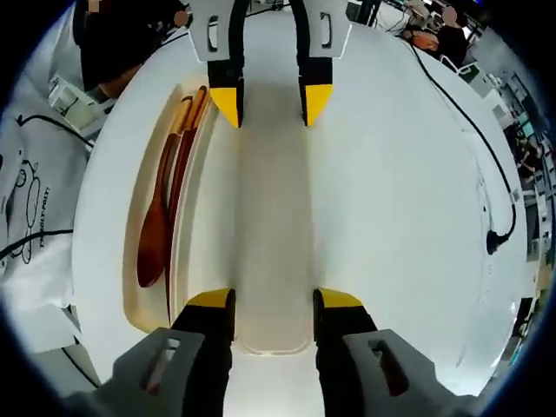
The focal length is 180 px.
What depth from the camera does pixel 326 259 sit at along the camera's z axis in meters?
0.127

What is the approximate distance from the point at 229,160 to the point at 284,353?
161mm

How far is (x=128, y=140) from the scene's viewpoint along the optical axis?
155 mm

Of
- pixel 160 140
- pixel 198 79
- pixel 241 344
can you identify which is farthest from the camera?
pixel 198 79

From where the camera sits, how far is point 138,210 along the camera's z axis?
12.7 centimetres

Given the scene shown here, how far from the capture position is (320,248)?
0.129 meters

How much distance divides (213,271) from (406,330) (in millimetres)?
182

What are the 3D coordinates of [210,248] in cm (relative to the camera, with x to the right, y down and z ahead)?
(-4.9, 3.0, 12.9)

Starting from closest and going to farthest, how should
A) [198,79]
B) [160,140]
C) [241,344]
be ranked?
1. [241,344]
2. [160,140]
3. [198,79]

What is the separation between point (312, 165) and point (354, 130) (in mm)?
61

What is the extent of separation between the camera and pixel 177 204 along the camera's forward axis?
130 mm

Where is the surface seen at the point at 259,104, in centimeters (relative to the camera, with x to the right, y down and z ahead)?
(-1.6, -10.2, 16.0)

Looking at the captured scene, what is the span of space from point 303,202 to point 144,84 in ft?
0.978

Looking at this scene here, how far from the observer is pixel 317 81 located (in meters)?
0.106

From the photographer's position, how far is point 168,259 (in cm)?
11.8

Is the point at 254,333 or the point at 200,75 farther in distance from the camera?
the point at 200,75

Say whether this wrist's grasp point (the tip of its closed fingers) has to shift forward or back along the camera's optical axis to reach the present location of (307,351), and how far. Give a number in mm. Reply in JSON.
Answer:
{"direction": "back", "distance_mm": 19}

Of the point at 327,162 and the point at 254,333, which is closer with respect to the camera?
the point at 254,333

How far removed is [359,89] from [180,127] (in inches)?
7.95

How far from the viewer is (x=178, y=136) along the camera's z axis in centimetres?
14.3

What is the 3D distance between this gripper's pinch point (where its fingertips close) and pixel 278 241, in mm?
33

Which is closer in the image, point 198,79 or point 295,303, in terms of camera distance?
point 295,303

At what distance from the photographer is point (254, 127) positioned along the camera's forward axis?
153mm

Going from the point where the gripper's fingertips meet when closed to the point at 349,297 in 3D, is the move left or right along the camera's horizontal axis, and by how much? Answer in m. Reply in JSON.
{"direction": "right", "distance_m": 0.029}

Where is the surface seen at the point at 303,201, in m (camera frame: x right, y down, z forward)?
(0.021, -0.004, 0.136)

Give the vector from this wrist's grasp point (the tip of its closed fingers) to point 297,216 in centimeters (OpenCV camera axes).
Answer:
(0.4, -4.9, 0.6)

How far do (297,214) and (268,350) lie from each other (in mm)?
107
